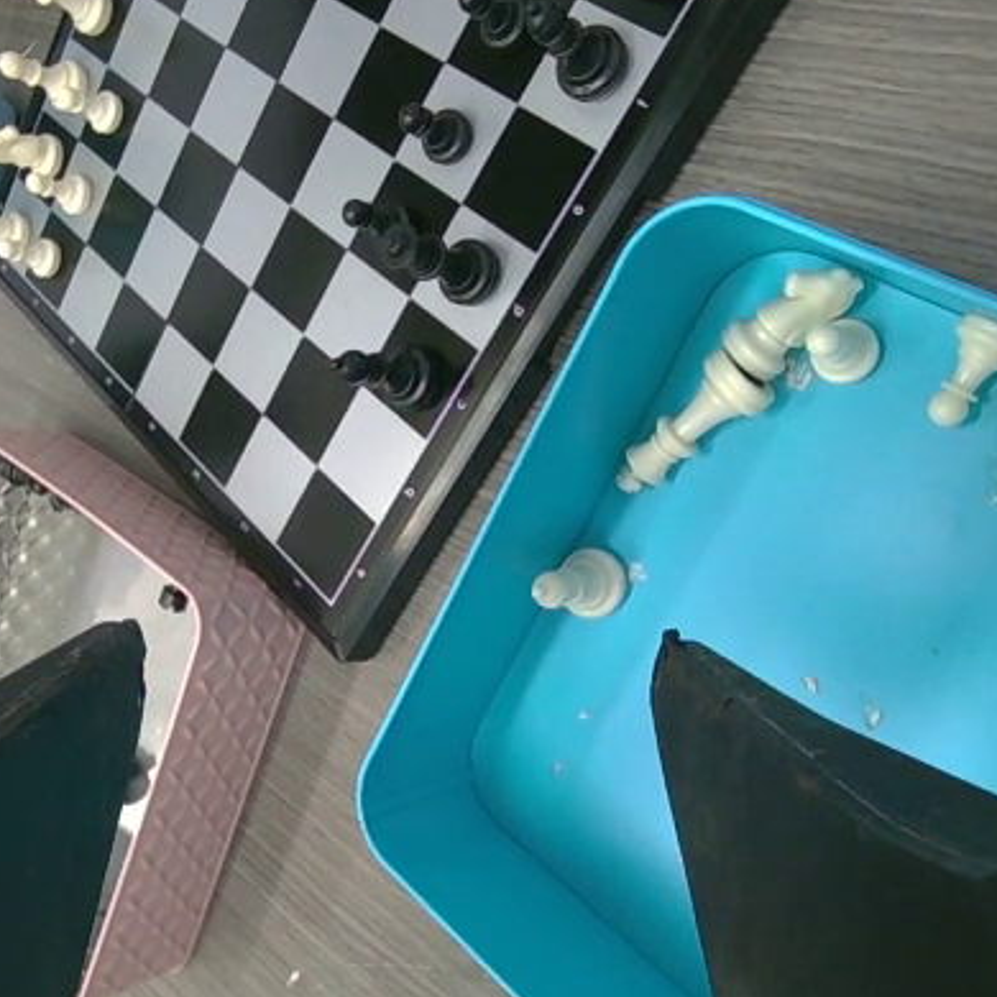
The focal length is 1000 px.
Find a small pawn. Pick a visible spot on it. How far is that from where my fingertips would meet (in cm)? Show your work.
Where the fingertips would meet: at (394, 654), depth ≈ 14.9 cm
Small pawn: at (589, 586), depth ≈ 27.5 cm
Ahead = object depth - fingertip depth = 27.5 - 14.9 = 12.6 cm
Right of the fingertips ≈ 5.1 cm
Down from the fingertips ≈ -0.3 cm
Distance = √(ahead² + right² + down²) = √(12.6² + 5.1² + (-0.3)²) = 13.6 cm
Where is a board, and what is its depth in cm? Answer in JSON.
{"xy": [264, 54], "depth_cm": 34.6}
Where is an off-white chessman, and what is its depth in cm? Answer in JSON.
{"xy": [88, 3], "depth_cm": 39.3}
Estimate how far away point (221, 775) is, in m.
0.352
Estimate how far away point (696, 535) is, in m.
0.269
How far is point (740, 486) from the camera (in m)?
0.262
